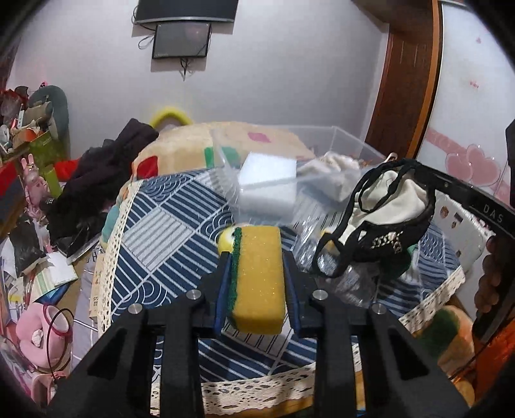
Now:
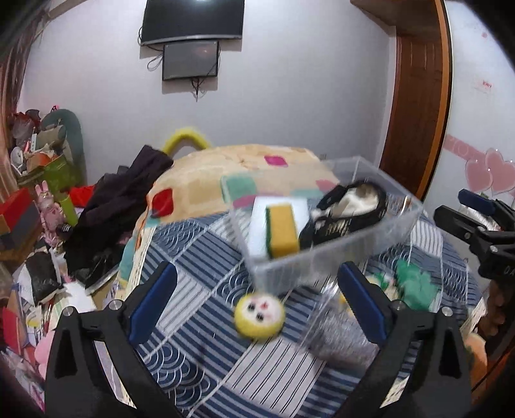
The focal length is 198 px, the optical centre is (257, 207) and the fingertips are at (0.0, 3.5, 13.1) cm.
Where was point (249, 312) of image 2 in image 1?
[233, 237]
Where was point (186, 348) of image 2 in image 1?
[168, 283]
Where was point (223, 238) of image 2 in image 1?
[208, 186]
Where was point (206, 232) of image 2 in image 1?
[192, 181]
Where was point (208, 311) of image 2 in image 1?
[192, 247]
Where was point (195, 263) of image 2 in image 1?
[180, 207]
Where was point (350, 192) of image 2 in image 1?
[330, 155]
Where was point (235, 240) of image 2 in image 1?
[219, 188]
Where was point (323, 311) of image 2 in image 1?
[306, 242]
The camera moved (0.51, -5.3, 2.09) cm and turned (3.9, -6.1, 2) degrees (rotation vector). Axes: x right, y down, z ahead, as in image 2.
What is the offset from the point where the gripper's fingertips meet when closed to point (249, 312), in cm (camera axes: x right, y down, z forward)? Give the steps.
In image 1: (233, 237)
Lens distortion: too large to triangulate
Depth by eye ≈ 16.2 cm
Right of the camera ≈ -0.8 cm
Down from the camera ≈ 9.5 cm
Offset = (right, down, depth) - fingertips = (-0.8, 9.5, 16.2) - (0.0, 3.5, 13.1) = (-0.8, 6.0, 3.1) cm
If I closed now, would that point be between the fingertips? no
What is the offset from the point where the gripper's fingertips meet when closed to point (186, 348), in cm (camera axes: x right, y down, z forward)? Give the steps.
In image 1: (168, 283)
Lens distortion: too large to triangulate
Depth by eye ≈ 15.3 cm
Right of the camera ≈ -7.2 cm
Down from the camera ≈ 14.3 cm
Offset = (right, down, depth) - fingertips = (-7.2, 14.3, 15.3) - (0.0, 3.5, 13.1) = (-7.2, 10.8, 2.2) cm
If I closed now, would that point be between the fingertips? no
